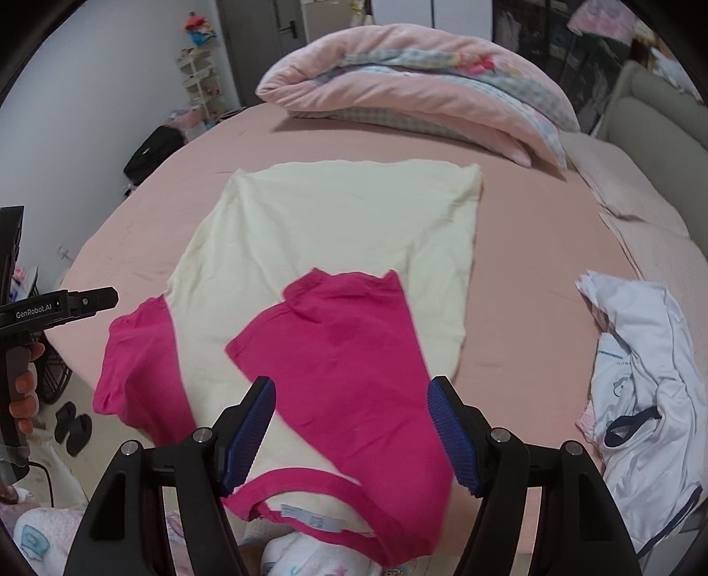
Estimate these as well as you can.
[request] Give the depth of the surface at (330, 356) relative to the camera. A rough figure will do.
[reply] 11 inches
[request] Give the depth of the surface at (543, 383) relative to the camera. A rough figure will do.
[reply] 10 inches
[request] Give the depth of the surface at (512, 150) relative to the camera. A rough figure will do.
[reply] 21 inches
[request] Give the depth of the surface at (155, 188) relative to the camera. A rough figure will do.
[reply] 25 inches
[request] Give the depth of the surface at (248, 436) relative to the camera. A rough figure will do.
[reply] 3 inches
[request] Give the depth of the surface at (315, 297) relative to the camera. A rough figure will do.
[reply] 13 inches
